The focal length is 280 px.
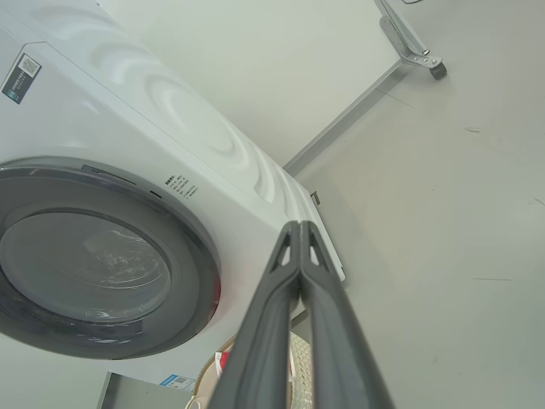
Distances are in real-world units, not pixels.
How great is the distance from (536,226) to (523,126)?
198 millimetres

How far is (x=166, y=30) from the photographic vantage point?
0.738m

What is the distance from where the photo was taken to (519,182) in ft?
1.344

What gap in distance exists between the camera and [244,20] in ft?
2.437

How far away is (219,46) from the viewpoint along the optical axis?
2.529ft

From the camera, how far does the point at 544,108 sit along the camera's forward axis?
1.426 feet

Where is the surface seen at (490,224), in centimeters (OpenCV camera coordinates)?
(34.0, 3.2, 41.4)

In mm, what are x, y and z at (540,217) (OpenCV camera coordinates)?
(378, 19, 363)

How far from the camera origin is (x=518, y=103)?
18.86 inches

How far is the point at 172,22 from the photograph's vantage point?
0.730m

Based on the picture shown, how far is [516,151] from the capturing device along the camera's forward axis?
43.6cm

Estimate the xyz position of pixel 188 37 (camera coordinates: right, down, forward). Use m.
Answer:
(-0.227, -0.451, 0.752)

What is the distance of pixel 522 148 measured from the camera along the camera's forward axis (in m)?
0.431
